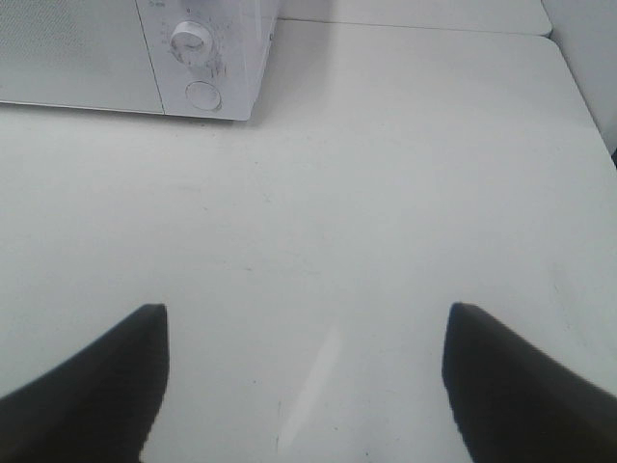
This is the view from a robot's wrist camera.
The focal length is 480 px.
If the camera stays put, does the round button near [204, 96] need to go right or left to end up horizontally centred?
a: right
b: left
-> a
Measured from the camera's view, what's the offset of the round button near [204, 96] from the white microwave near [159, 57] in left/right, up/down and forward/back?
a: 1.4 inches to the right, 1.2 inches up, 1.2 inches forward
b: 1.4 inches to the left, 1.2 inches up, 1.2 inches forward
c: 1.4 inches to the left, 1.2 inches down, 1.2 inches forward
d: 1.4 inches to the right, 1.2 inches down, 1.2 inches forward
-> d
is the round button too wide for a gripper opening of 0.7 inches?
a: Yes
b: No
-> a
